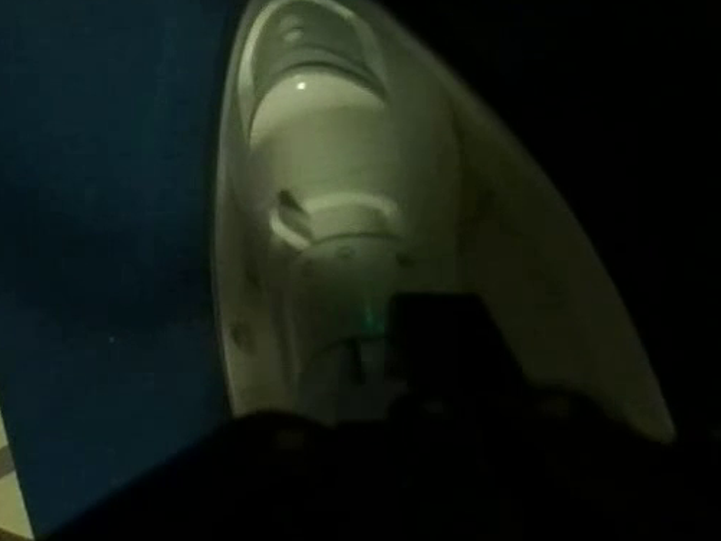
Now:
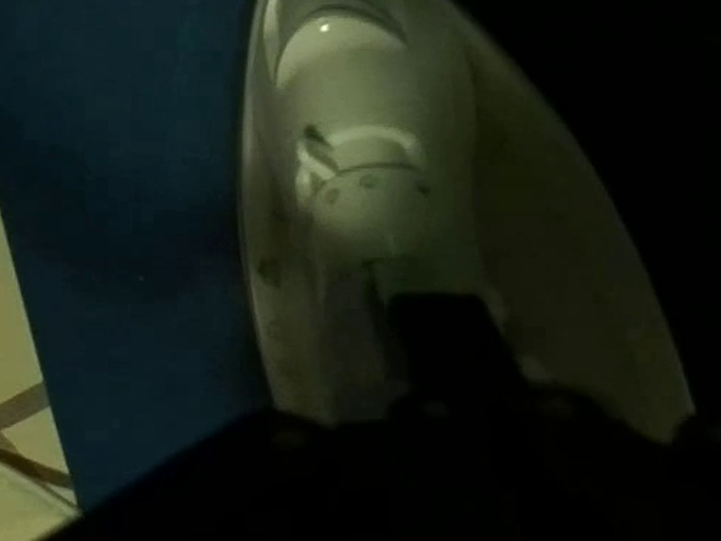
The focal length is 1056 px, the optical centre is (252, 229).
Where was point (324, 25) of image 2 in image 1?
[301, 82]
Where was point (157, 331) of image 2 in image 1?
[128, 394]
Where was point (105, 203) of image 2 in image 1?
[74, 260]
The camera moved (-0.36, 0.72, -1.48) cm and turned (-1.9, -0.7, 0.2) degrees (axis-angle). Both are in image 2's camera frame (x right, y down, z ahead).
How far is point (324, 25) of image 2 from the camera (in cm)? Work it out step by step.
In image 1: (301, 82)
Lens distortion: small
Corrected for the turn = (301, 82) rotated by (1.9, 0.7, -0.2) degrees = (314, 46)
Disparity in y = 46 − 25 = 21 px
Pixels from centre = 46 − 229 = -183 px
Depth = (focal length × move down − pixels from centre × move ahead) ÷ disparity = (1056 × 0.72 − (-183) × (-1.48)) ÷ 21 = (760.32 − 270.84) ÷ 21 = 489.48 ÷ 21 = 23.3 cm
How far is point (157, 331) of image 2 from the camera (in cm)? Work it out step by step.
In image 1: (128, 394)
Lens distortion: small
Corrected for the turn = (128, 394) rotated by (1.9, 0.7, -0.2) degrees = (142, 359)
Disparity in y = 359 − 331 = 28 px
Pixels from centre = 359 − 229 = 130 px
Depth = (focal length × move down − pixels from centre × move ahead) ÷ disparity = (1056 × 0.72 − 130 × (-1.48)) ÷ 28 = (760.32 − (-192.4)) ÷ 28 = 952.72 ÷ 28 = 34.0 cm
